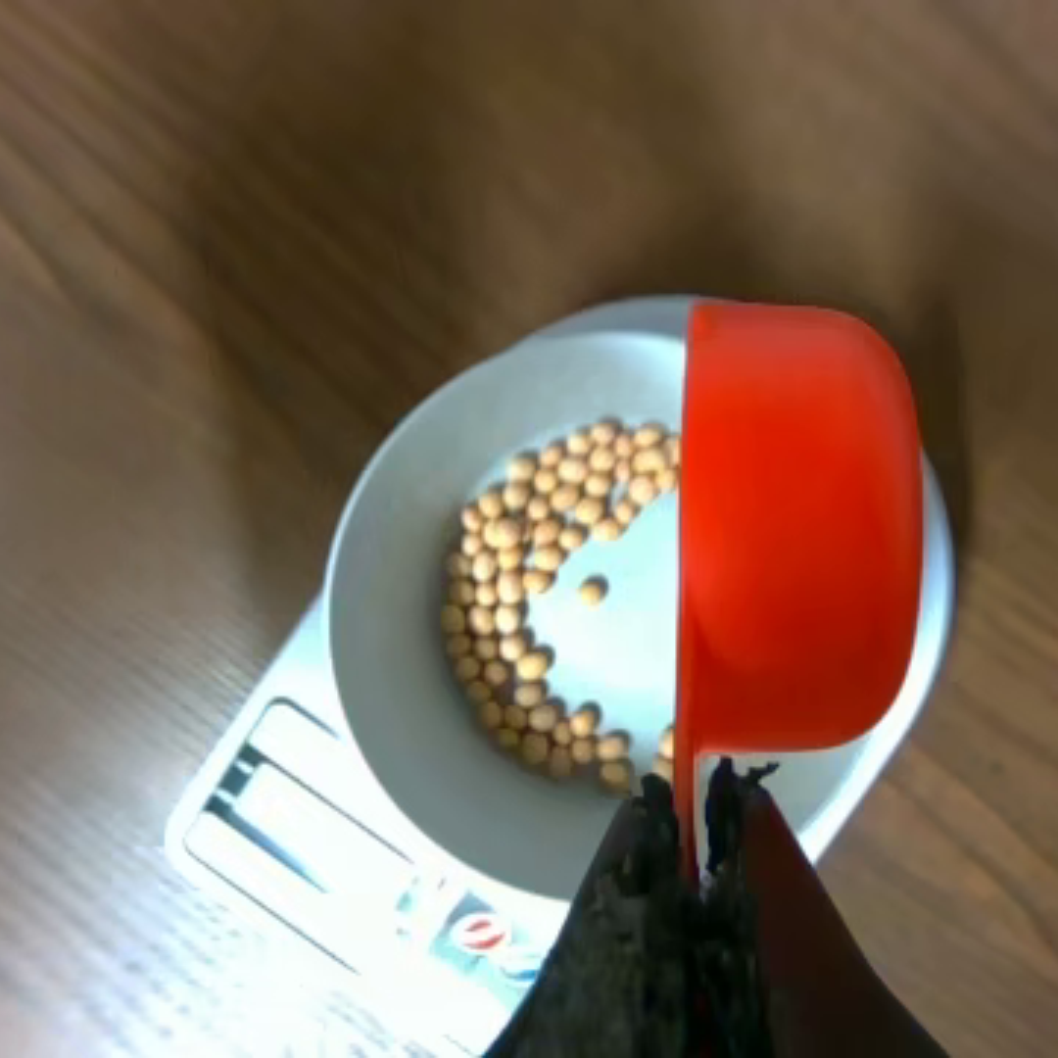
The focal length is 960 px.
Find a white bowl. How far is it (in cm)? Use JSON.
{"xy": [515, 824], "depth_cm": 21.7}
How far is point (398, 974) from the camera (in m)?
0.267
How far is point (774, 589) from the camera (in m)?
0.096
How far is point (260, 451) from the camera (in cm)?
28.5
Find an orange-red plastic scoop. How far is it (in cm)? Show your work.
Position in the image: (803, 483)
Endpoints: (681, 585), (919, 590)
Span in the image = √((919 − 681)² + (590 − 585)²) = 238 px
Physical span ≈ 2.6 cm
Depth = focal length × physical span ÷ span in the image = 960 × 2.6 ÷ 238 = 10.5 cm
